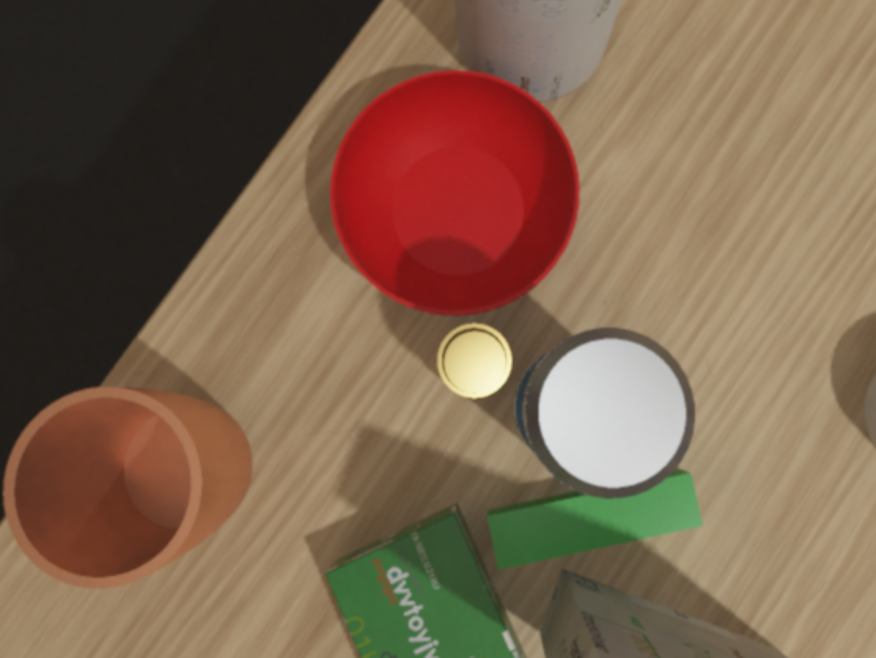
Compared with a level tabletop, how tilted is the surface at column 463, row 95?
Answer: 69 deg
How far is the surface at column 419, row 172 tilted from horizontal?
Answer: 1 deg
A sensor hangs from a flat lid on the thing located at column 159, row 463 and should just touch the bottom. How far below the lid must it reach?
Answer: 79 mm
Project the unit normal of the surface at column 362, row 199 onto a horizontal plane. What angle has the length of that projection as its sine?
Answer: 50 deg
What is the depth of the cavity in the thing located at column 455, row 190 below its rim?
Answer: 37 mm
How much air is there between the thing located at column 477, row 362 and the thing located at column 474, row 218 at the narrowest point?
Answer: 5 mm
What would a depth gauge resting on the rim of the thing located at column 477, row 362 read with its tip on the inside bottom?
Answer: 20 mm
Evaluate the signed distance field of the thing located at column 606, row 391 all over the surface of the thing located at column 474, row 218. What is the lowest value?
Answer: 27 mm
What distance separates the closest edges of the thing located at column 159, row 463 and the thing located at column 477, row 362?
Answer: 93 mm
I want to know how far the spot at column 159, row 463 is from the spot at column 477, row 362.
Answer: 155 mm
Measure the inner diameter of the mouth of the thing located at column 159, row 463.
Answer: 65 mm
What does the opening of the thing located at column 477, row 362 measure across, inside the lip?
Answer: 29 mm
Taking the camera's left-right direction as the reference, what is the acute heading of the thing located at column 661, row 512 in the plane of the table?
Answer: 11 deg
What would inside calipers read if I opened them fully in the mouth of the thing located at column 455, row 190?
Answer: 105 mm
